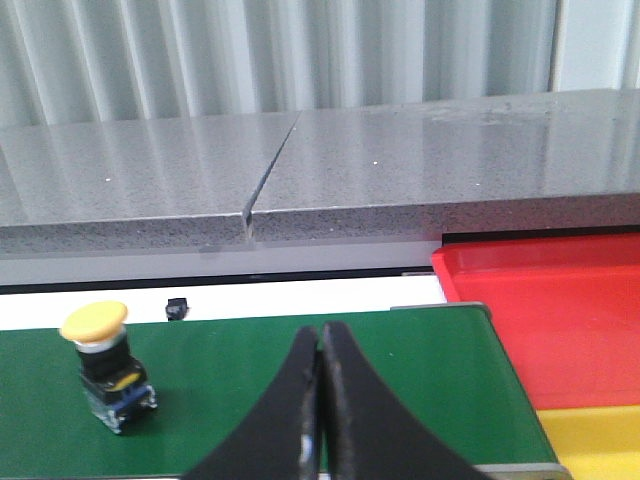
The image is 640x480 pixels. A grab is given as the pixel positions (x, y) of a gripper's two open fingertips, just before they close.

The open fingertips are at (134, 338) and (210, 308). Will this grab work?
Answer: No

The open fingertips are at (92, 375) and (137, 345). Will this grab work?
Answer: No

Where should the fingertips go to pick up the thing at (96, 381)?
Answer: [[57, 379], [157, 338]]

